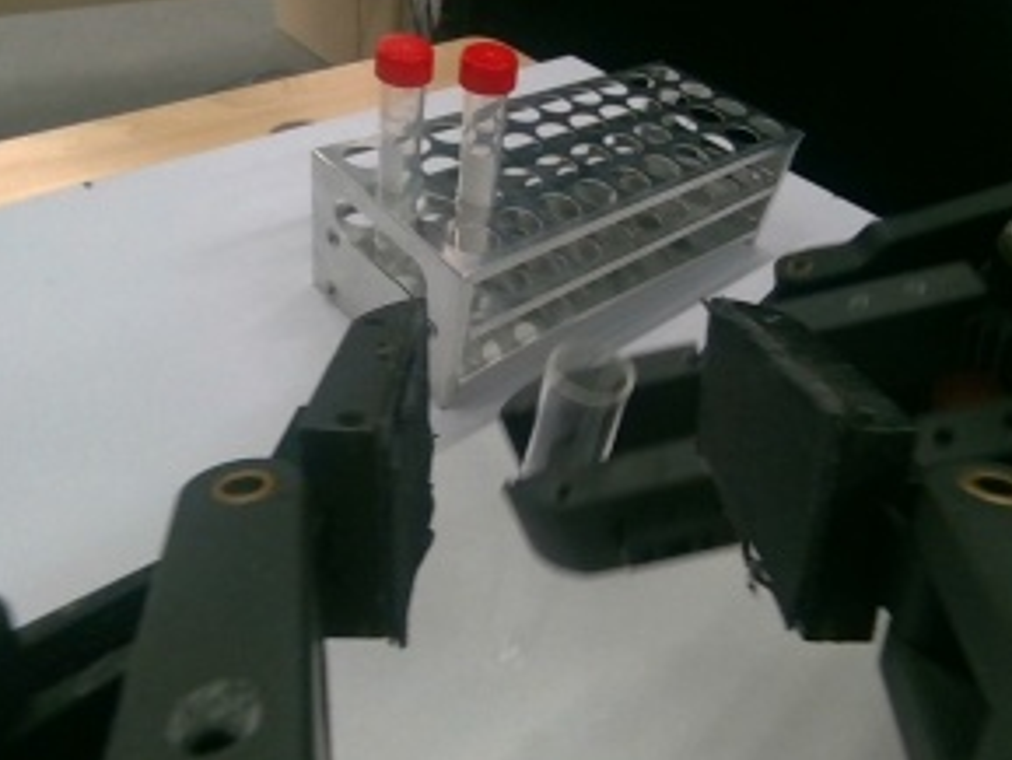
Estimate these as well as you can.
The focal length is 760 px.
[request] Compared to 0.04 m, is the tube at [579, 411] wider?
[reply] no
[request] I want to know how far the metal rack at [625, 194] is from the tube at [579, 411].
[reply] 0.22 m
